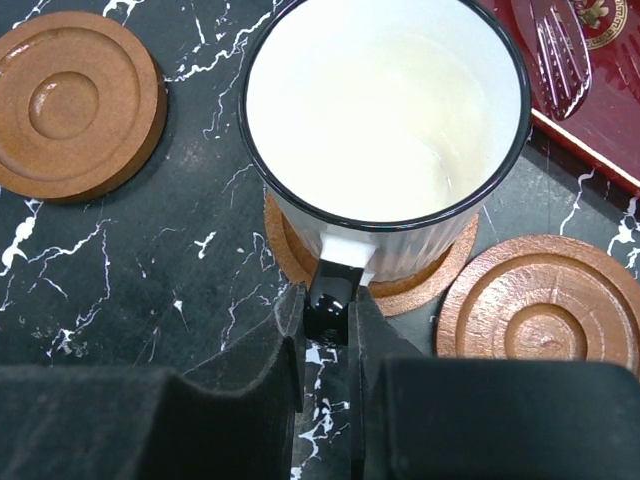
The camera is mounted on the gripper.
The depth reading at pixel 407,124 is 14.5 cm.
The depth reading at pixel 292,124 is 13.8 cm.
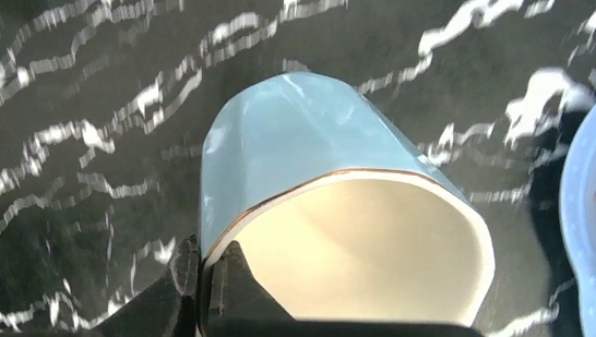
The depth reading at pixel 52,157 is 25.6 cm.
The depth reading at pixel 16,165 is 25.7 cm.
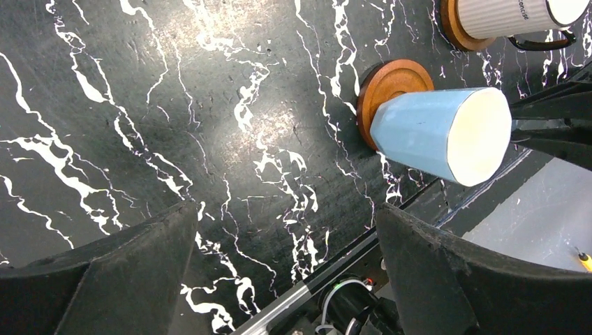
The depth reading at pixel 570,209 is 60.5 cm.
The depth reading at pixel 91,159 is 24.6 cm.
